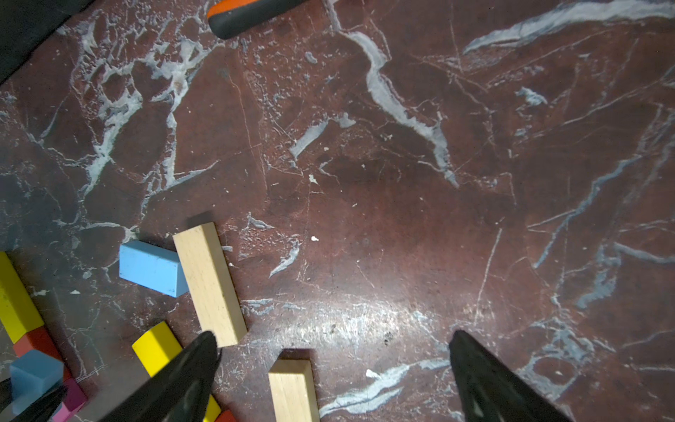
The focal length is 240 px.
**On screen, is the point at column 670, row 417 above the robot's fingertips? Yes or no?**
No.

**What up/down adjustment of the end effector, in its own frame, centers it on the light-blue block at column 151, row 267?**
Down by 4.0 centimetres.

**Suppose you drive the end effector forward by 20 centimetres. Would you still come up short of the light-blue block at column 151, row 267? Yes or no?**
No.

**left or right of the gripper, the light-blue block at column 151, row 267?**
Left.

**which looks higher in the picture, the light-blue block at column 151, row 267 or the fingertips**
The light-blue block at column 151, row 267.

